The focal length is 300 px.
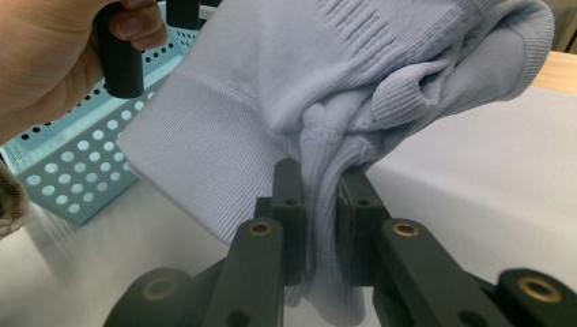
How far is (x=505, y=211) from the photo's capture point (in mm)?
218

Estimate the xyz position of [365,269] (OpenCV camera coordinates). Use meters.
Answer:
(0.020, 0.027, 0.076)

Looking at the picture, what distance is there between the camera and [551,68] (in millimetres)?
328

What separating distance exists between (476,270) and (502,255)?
2.1 cm

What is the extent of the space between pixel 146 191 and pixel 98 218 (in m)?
0.052

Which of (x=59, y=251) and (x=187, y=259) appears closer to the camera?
(x=187, y=259)

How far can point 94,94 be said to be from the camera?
427 millimetres

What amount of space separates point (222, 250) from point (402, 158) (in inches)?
6.96

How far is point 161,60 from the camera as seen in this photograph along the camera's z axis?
1.567 ft

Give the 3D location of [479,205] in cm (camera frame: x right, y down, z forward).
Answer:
(14.7, 3.2, 22.6)

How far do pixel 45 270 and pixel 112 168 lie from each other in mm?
107

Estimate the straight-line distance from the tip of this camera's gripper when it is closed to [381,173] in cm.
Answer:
16.7

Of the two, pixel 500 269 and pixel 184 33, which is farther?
pixel 184 33

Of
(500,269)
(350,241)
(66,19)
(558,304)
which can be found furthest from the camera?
(500,269)

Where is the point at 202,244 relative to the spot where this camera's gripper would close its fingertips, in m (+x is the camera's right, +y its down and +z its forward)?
(-0.083, 0.063, 0.141)

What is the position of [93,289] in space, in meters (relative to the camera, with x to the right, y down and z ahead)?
(-0.163, 0.106, 0.246)

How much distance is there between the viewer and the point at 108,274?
0.252 metres

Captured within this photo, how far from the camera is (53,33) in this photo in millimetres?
134

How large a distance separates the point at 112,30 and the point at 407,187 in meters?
0.236

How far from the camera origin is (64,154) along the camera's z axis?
0.253 m

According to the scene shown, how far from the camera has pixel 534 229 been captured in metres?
0.207

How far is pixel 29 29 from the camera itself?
13.1 centimetres

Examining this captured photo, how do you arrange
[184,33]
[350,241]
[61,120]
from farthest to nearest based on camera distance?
[184,33] > [61,120] > [350,241]

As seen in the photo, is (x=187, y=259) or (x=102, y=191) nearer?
(x=187, y=259)

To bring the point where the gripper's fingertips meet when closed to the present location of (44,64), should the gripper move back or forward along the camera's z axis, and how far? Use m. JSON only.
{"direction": "forward", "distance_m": 0.027}

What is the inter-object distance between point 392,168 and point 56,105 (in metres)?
0.247

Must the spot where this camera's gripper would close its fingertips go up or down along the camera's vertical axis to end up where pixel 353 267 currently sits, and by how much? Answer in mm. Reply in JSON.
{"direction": "down", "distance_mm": 20}
